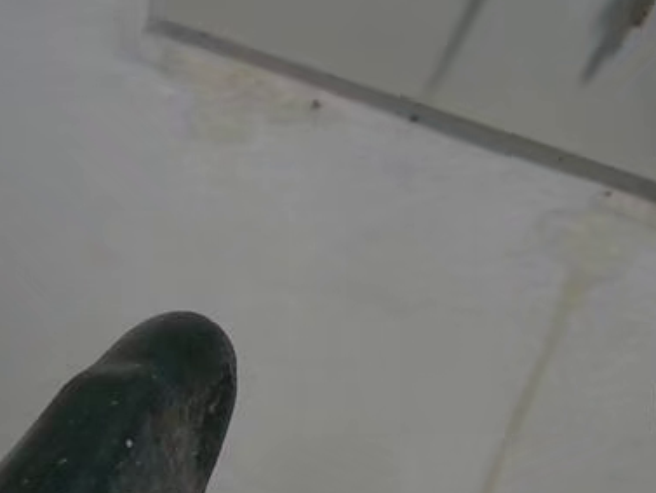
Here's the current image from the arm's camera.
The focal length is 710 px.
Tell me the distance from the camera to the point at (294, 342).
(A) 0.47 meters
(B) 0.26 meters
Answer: (A)
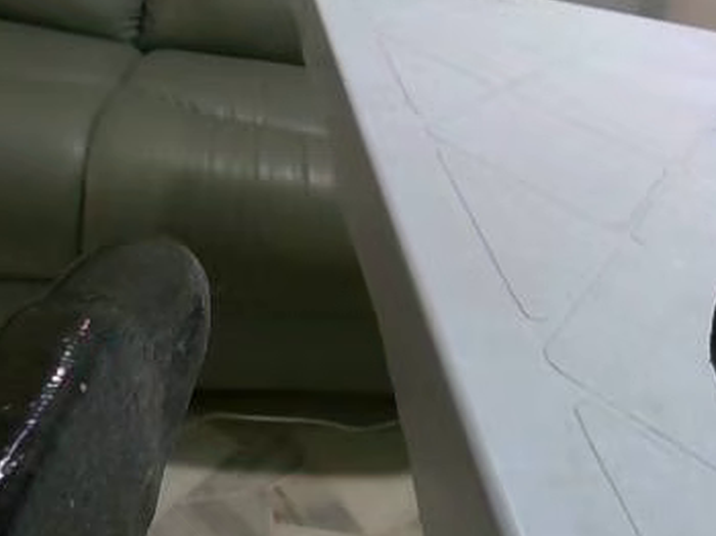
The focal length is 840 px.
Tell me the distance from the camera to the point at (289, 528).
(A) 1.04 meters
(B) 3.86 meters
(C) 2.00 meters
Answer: (A)
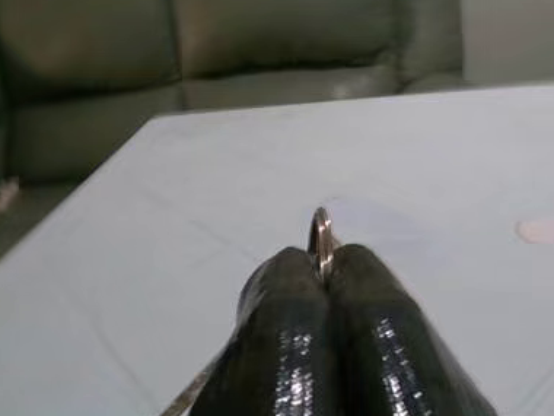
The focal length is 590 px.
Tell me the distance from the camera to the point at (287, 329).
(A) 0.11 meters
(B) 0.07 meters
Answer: (B)
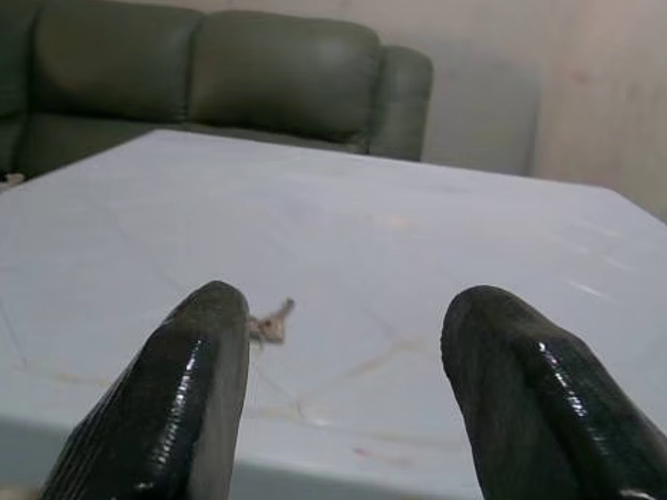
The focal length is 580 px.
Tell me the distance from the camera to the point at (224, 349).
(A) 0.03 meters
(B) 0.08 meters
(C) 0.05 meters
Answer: (B)
